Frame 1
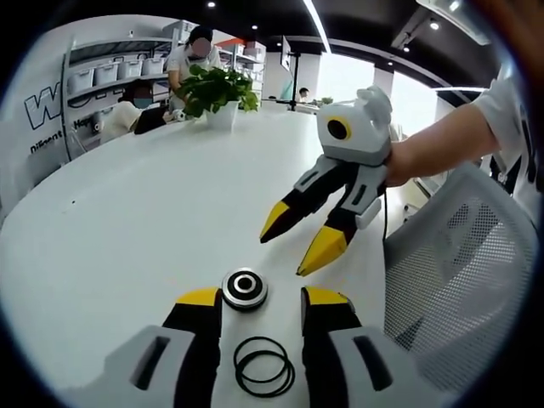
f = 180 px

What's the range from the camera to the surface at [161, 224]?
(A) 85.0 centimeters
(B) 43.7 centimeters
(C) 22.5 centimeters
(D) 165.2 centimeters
(C)
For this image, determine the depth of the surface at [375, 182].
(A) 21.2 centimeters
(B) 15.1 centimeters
(B)
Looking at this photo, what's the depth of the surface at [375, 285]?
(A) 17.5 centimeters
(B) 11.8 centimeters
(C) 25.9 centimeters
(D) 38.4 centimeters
(A)
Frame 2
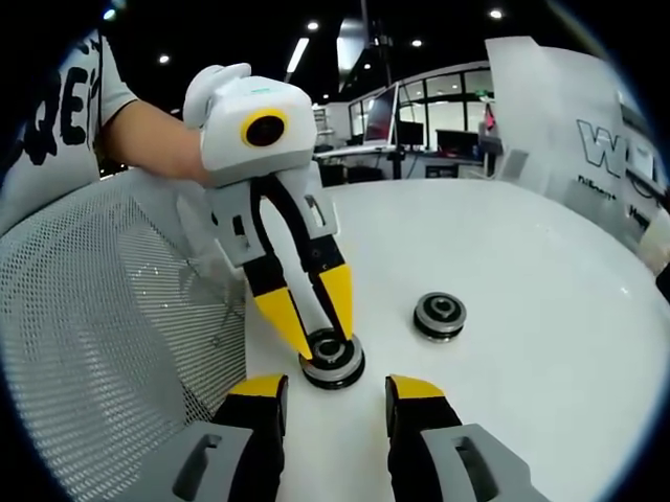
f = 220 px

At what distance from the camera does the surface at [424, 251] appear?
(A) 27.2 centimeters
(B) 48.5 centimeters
(A)
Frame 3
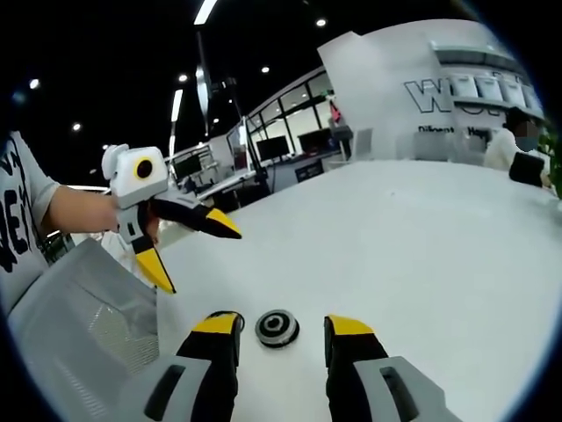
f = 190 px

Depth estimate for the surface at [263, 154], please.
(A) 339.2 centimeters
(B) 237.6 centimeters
(B)
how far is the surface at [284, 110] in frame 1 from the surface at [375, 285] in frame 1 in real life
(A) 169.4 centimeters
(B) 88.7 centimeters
(A)
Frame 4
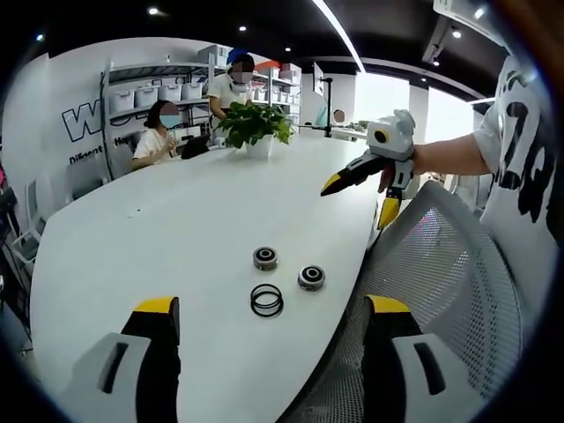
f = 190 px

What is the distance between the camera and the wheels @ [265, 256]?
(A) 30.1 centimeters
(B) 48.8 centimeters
(A)
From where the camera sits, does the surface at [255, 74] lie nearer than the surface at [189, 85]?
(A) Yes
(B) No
(B)
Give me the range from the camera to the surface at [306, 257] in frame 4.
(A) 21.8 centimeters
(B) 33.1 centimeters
(B)
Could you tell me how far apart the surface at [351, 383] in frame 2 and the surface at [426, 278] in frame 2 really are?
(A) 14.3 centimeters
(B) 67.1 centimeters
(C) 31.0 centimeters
(A)
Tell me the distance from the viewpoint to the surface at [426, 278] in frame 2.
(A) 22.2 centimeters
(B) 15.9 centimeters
(A)
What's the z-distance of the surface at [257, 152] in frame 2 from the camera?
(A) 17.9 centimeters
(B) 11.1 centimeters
(B)
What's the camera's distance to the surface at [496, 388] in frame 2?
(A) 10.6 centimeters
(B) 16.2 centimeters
(A)
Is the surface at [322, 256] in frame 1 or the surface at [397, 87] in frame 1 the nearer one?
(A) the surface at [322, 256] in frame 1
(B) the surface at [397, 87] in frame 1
(A)
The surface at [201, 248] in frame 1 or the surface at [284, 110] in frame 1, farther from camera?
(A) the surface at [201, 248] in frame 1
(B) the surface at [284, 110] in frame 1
(B)
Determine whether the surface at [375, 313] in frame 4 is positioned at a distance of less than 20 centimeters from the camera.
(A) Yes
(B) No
(A)
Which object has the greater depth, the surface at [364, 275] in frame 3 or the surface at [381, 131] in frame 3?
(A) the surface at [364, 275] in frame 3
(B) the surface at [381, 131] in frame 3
(B)
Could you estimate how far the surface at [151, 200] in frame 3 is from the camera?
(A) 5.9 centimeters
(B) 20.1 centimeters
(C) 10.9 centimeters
(B)
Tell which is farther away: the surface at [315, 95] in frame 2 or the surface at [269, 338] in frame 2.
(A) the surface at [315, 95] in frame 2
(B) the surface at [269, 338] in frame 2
(A)
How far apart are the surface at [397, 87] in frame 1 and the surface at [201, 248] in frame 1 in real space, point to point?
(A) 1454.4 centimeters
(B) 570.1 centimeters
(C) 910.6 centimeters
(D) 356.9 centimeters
(B)
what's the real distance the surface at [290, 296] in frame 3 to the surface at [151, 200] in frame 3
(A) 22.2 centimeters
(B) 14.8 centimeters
(A)
